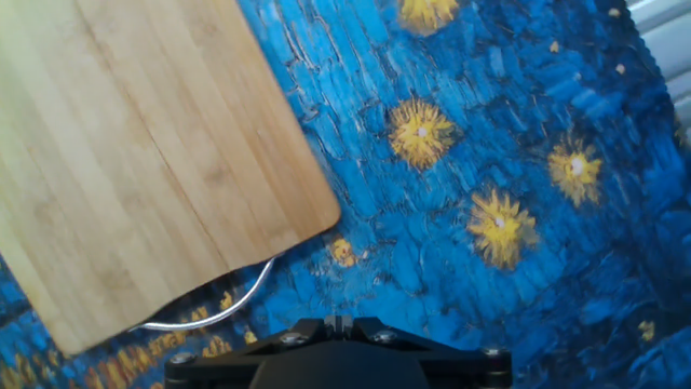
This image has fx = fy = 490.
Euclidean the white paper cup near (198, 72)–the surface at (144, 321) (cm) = No white paper cup in view.
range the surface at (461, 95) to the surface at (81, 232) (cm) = 29.3
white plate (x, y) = White plate not found.
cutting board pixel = (141, 162)
